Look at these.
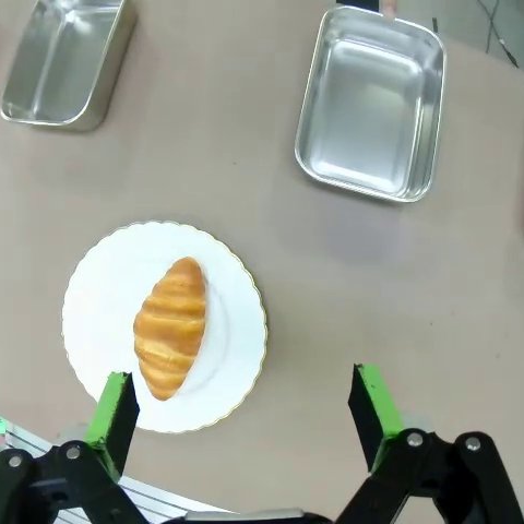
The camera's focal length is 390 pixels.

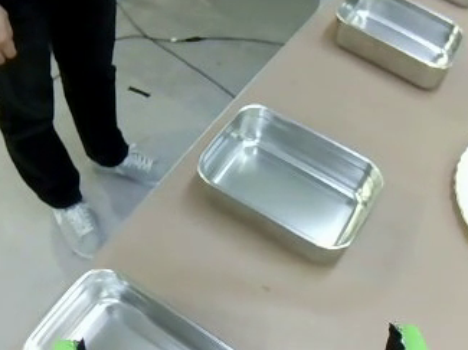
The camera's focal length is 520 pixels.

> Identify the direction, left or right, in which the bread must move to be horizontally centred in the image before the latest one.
right
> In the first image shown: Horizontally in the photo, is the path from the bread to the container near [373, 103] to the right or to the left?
right
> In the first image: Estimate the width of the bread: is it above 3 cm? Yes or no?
yes
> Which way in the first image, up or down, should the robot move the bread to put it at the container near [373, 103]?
up
